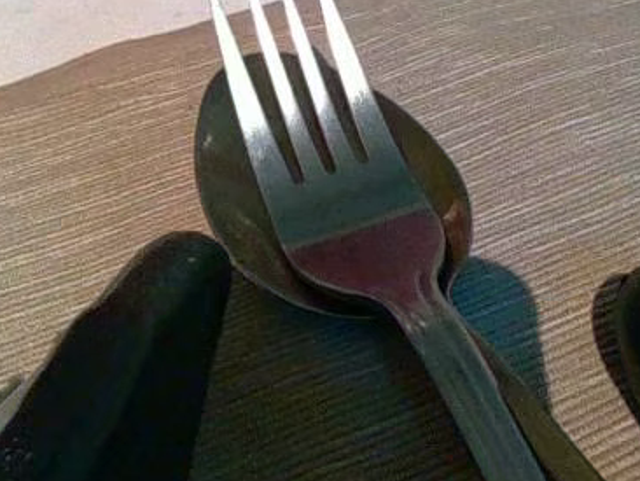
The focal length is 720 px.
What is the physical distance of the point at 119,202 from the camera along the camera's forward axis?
13.4cm

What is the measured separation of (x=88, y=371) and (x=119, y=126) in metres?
0.09

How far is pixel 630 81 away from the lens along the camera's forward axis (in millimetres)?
137

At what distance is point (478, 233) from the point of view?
0.386 feet

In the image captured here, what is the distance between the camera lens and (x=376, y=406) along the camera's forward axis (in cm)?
10.0

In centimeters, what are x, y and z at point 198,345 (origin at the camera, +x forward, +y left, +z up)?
(9.0, 1.5, -1.3)

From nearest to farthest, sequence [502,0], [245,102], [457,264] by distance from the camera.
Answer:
1. [457,264]
2. [245,102]
3. [502,0]

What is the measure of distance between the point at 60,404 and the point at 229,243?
5.3 cm

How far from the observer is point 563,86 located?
0.14 meters

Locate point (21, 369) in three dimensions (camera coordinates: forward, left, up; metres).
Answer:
(0.113, 0.046, -0.020)

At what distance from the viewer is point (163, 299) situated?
0.08m

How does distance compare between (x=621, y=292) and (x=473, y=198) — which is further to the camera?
(x=473, y=198)

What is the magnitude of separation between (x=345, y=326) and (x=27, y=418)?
0.174ft

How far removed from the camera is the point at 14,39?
181 mm

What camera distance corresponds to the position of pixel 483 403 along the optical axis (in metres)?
0.09

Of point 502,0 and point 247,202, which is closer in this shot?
point 247,202

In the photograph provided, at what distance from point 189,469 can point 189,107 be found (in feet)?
0.28

